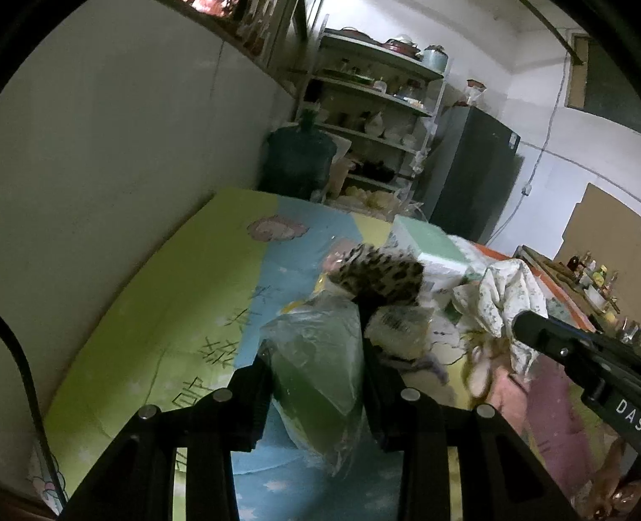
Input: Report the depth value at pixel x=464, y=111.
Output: 59.3 in
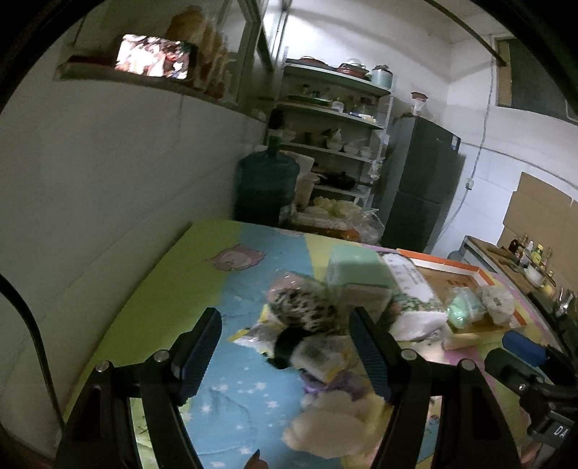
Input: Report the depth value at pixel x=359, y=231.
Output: 43.5 in
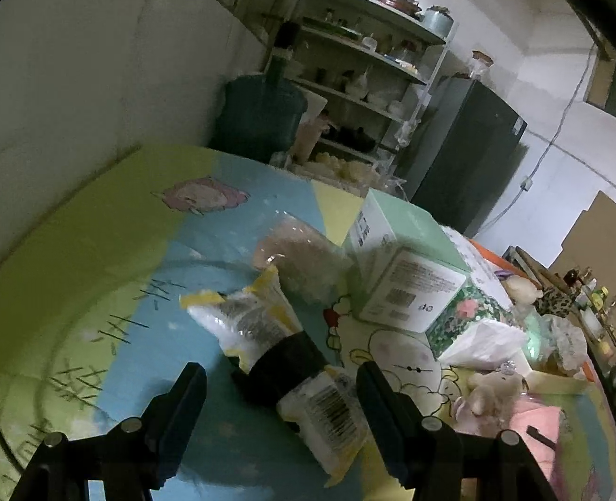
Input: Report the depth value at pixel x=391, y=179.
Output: 42.6 in
